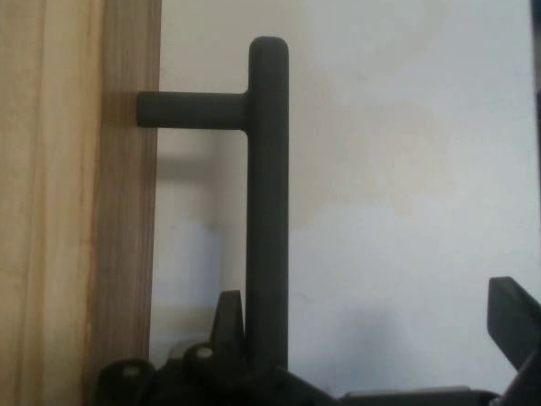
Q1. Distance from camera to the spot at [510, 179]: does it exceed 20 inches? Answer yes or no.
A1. no

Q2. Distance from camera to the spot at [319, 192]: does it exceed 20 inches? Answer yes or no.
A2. no

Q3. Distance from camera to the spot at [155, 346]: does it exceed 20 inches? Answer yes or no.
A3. no

